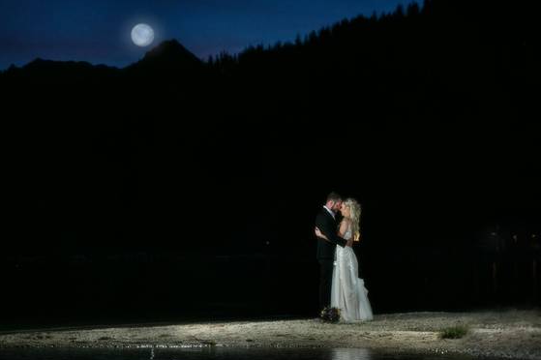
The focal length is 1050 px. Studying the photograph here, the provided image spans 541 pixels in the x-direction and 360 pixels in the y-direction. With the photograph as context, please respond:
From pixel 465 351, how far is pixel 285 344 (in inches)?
147

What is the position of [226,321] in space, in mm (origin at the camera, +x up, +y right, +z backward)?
(-4178, -1278, -30922)

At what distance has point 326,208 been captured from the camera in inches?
1003

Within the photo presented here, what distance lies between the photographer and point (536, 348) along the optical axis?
1976cm

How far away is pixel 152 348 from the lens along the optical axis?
2105cm

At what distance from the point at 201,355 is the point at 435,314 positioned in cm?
977

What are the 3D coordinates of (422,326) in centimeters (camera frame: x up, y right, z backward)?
(-336, 347, -2429)

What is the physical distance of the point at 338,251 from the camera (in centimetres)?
2584

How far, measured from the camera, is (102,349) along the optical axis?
68.0ft

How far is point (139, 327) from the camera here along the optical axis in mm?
25642

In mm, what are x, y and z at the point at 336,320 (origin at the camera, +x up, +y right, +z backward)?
(-3443, 1607, -25812)

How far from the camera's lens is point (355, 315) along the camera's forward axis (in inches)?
1026

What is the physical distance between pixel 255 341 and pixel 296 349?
169 centimetres

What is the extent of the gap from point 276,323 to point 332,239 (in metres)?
2.47

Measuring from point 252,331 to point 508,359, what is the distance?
6.89 meters

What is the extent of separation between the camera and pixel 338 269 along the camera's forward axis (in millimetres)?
25779

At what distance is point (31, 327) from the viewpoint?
1151 inches

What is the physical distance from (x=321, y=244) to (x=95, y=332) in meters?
5.94
